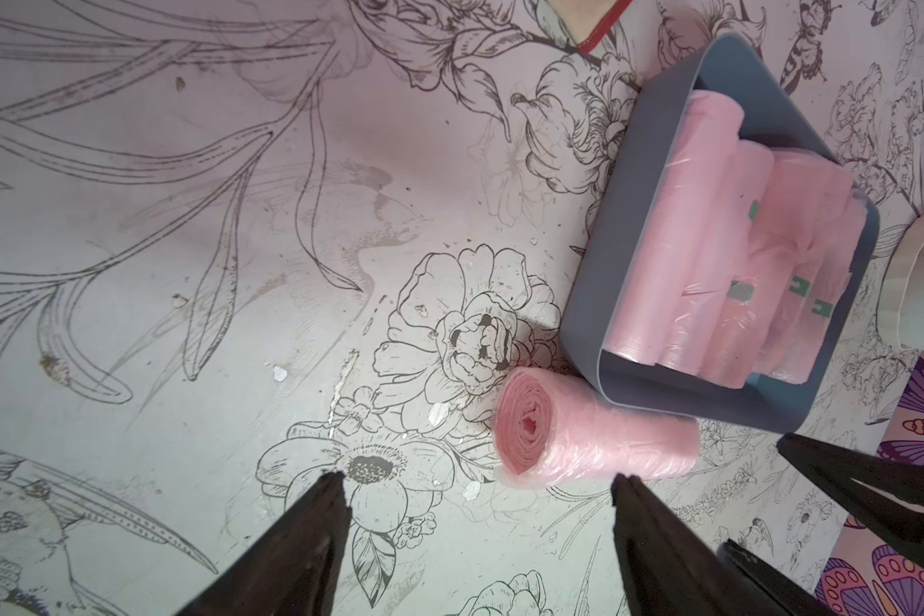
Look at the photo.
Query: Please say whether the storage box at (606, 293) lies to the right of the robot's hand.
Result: Yes.
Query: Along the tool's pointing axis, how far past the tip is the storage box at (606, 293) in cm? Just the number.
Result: 10.1
